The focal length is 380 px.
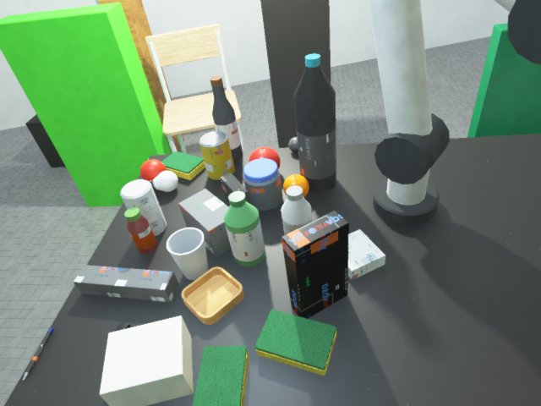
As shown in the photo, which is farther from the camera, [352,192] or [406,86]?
[352,192]

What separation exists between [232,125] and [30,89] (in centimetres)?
146.9

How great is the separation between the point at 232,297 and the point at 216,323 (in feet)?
0.173

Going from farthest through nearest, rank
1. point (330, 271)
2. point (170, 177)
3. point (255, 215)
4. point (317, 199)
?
point (170, 177), point (317, 199), point (255, 215), point (330, 271)

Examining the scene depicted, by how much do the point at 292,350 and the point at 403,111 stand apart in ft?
1.480

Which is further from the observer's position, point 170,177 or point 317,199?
point 170,177

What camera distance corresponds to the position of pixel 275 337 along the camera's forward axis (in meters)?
0.615

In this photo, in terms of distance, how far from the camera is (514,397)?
529 millimetres

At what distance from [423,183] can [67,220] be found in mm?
2207

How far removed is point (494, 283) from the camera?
2.201 ft

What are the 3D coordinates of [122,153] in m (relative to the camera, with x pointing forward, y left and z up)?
(2.117, 0.817, 0.274)

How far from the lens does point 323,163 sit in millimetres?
870

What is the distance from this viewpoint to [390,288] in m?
0.690

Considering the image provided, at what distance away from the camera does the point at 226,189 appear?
0.897 meters

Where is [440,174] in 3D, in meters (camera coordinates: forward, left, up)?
(0.919, -0.410, 0.068)

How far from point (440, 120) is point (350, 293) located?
0.377 metres

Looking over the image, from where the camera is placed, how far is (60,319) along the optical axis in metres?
0.725

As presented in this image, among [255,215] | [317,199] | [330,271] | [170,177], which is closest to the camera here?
[330,271]

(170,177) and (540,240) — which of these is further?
(170,177)

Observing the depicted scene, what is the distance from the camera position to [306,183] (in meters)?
0.886

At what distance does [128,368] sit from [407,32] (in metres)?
0.672

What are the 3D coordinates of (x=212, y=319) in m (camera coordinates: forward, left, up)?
(0.670, 0.102, -0.204)

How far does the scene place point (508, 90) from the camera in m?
1.500
